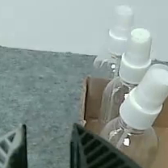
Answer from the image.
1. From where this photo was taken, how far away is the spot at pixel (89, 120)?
Roughly 37.9 centimetres from the viewpoint.
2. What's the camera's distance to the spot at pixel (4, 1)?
46.0 centimetres, roughly.
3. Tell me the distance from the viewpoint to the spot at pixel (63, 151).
34.8 centimetres from the camera.
